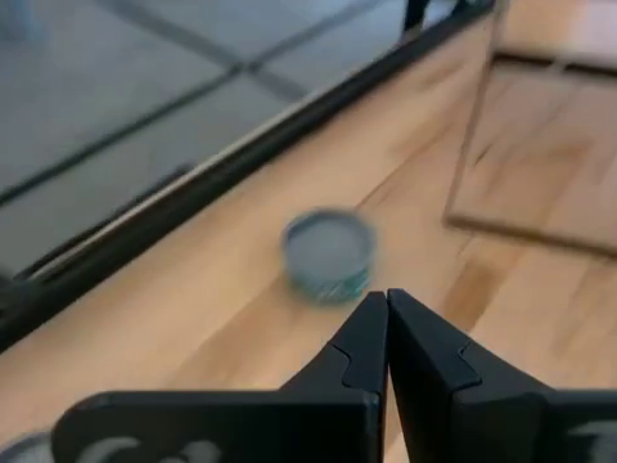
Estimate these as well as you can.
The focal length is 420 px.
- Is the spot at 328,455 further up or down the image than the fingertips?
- Down.
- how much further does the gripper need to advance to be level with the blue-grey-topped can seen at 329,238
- About 18.2 cm.
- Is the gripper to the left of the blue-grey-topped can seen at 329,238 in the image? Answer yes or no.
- No.
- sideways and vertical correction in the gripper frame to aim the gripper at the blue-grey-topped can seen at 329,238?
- Left 2.2 cm and down 4.8 cm.
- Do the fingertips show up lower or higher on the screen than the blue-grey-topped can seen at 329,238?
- Lower.
